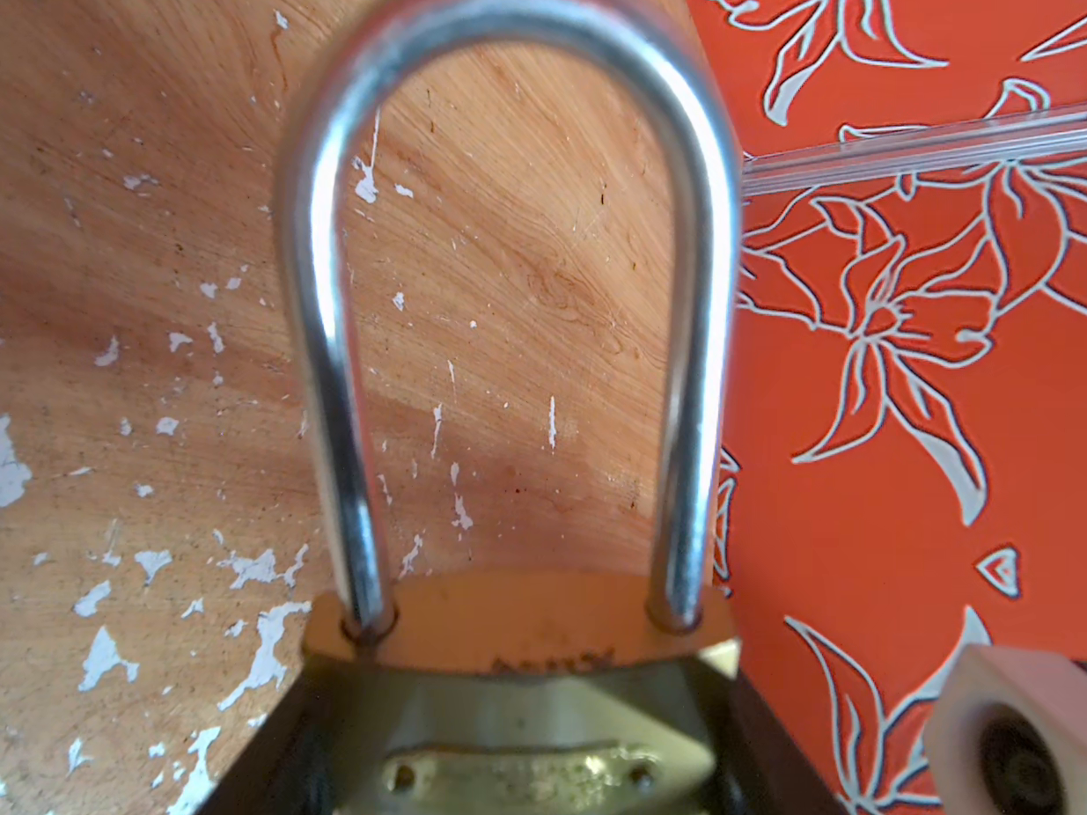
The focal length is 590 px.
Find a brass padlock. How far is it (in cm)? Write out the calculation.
Location: (528, 693)
Edges: (310, 422), (717, 422)
Size in pixels = 717 - 310 = 407 px
True size ≈ 4.8 cm
Depth = focal length × true size / size in pixels = 590 × 4.8 / 407 = 7.0 cm
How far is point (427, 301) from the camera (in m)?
0.261
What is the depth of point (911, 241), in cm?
69.6
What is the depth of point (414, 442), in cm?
25.2
